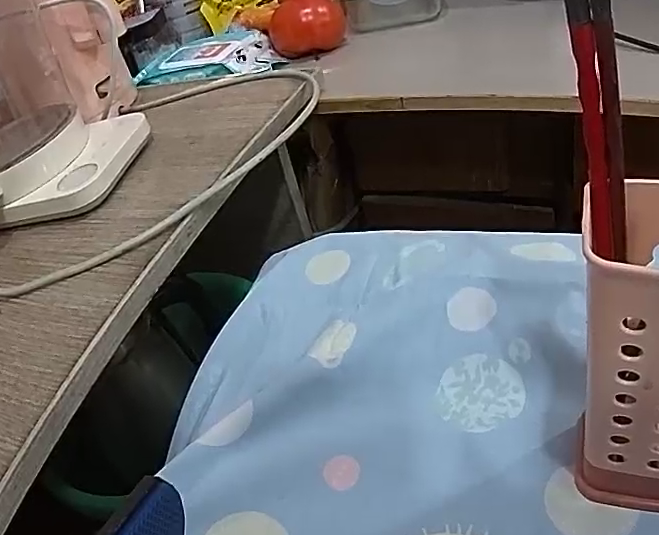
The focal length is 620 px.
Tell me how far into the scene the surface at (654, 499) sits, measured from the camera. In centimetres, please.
The surface at (654, 499) sits about 25.0 cm away.
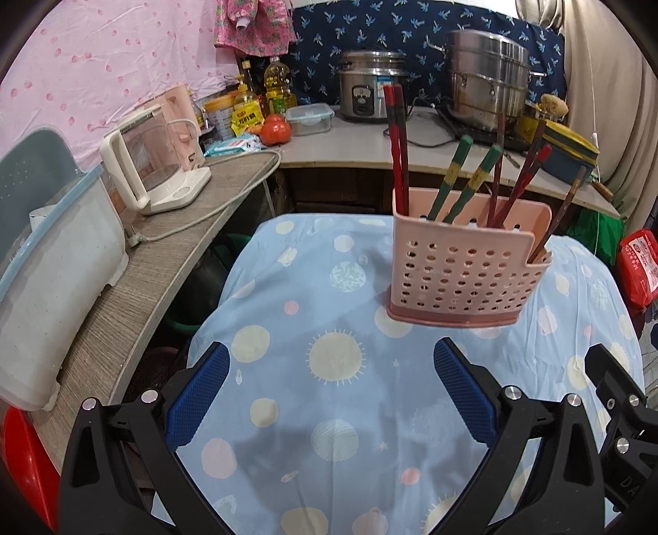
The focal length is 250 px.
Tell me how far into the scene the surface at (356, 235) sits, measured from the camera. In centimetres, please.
The surface at (356, 235) sits about 38.0 cm away.
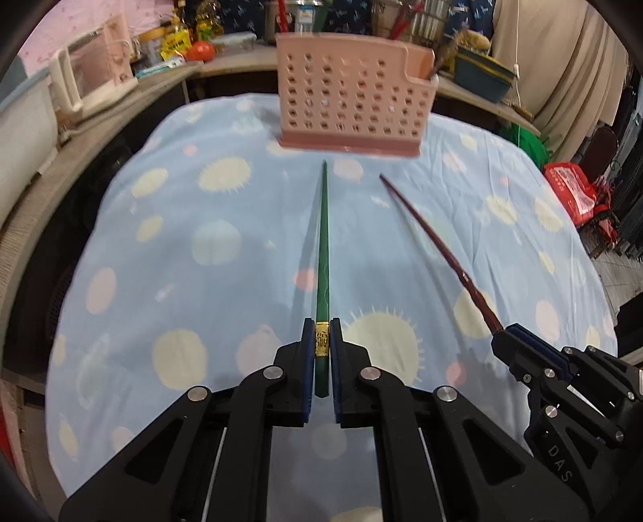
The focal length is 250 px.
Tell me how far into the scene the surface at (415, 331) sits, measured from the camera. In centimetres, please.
The surface at (415, 331) sits about 16.8 cm away.
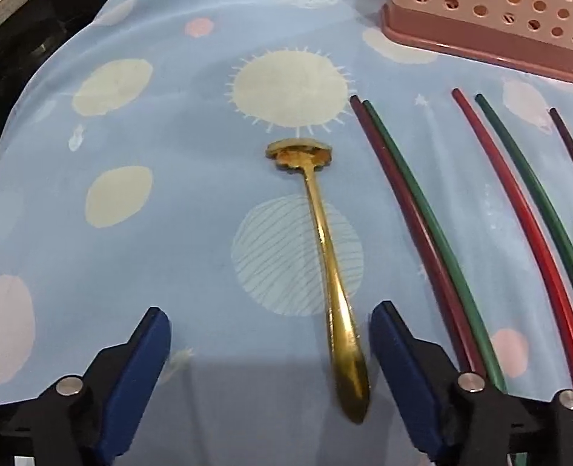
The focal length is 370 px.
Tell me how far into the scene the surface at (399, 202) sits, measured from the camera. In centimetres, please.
The surface at (399, 202) sits about 14.6 cm away.
